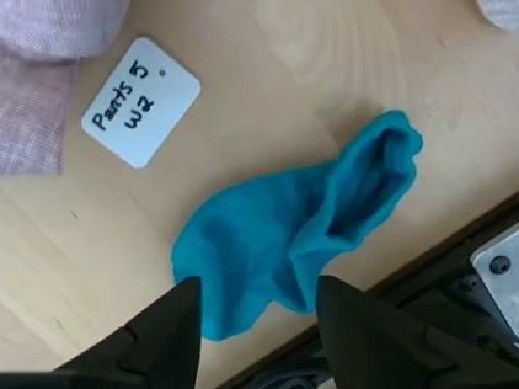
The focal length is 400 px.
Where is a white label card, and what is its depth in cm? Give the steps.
Location: (148, 94)
Opposite edges: (107, 146), (173, 59)
Size in pixels = sqrt((173 - 107)^2 + (146 - 59)^2) = 109 px
Actual size: about 5.0 cm
Distance from the camera = focal length * actual size / size in pixels = 400 * 5.0 / 109 = 18.3 cm
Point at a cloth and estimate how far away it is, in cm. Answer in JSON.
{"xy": [262, 238], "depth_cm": 18.6}
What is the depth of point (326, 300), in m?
0.097
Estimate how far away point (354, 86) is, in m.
0.181
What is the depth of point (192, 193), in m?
0.195
